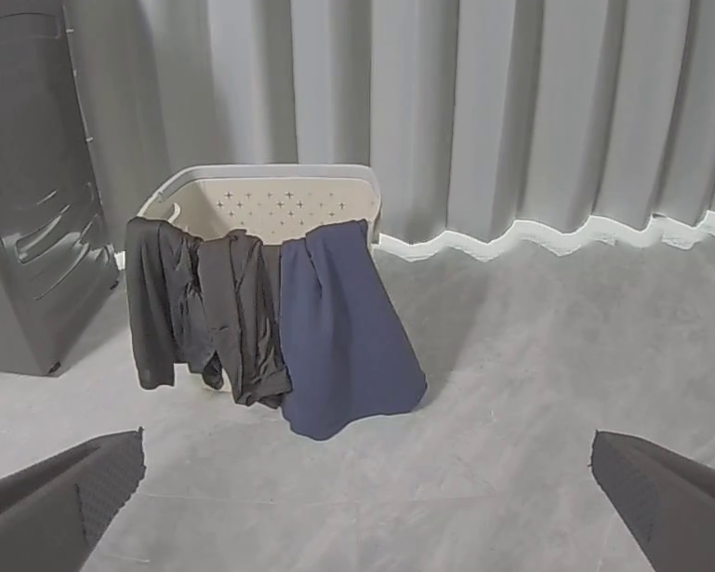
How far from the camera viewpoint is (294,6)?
98.9cm

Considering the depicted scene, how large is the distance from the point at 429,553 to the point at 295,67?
40.15 inches

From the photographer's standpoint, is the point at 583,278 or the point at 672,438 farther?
the point at 583,278

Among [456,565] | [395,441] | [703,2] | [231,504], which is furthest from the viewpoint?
[703,2]

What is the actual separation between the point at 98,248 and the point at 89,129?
293 mm

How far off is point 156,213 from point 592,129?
1.021 m

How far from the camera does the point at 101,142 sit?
1.081m

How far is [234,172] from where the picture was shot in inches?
34.85

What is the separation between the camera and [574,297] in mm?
1091

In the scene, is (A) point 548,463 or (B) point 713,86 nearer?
(A) point 548,463

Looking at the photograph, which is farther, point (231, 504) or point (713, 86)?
point (713, 86)

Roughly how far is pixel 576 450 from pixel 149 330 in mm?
704

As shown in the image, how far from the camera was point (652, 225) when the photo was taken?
1.304 meters

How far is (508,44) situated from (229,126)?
0.708 m

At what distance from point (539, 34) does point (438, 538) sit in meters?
1.081

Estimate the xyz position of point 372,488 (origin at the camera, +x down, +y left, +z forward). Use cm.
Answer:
(30.8, -2.2, 72.4)

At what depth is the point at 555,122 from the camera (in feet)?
3.715

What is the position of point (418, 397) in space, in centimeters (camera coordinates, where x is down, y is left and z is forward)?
(18.8, -10.2, 81.6)

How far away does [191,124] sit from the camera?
43.80 inches

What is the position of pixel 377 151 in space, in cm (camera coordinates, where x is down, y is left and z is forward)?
(-33.8, -5.0, 119.0)

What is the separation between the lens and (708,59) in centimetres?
100.7

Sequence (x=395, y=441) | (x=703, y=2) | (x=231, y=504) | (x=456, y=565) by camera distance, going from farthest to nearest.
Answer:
(x=703, y=2) > (x=395, y=441) > (x=231, y=504) > (x=456, y=565)

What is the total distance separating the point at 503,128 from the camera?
1.098 m
